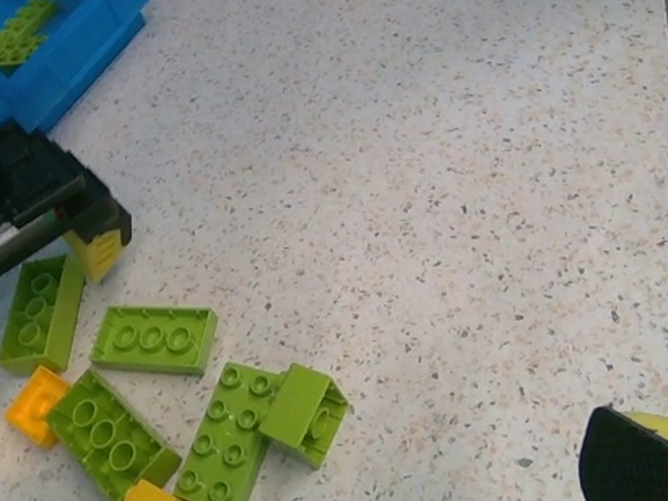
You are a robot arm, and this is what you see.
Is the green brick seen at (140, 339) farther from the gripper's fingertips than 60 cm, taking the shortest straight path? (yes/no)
No
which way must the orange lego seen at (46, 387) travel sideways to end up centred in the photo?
right
